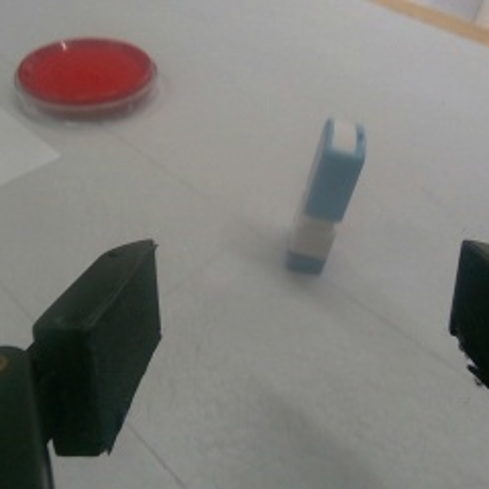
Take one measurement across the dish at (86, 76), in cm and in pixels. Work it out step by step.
True size ≈ 7.8 cm
Edge pixels: (15, 77), (155, 77)
Apparent size = 155 - 15 = 140 px
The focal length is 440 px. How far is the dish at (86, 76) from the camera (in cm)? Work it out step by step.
Depth = focal length × true size / apparent size = 440 × 7.8 / 140 = 24.5 cm
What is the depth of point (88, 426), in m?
0.069
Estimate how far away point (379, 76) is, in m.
0.316
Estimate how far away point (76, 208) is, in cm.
20.3
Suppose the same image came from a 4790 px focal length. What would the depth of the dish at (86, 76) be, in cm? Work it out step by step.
Depth = focal length × true size / apparent size = 4790 × 7.8 / 140 = 266.9 cm
